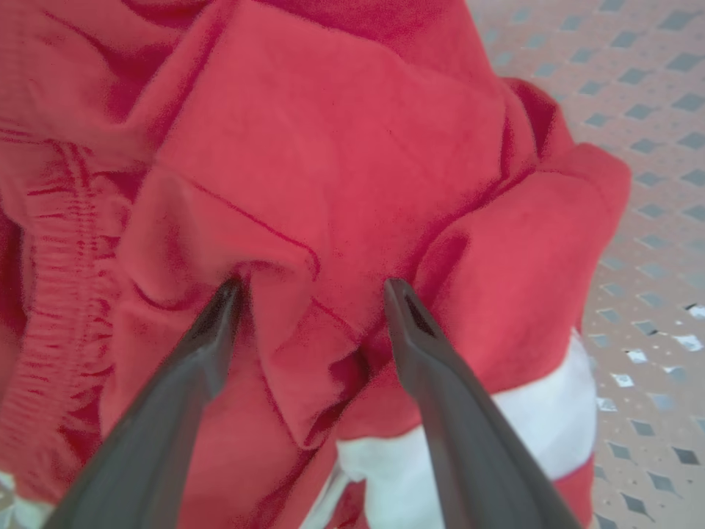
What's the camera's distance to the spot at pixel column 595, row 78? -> About 20.3 centimeters.
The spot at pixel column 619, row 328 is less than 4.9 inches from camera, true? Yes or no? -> no
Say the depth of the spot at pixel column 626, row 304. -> Roughly 26.2 centimeters from the viewpoint.
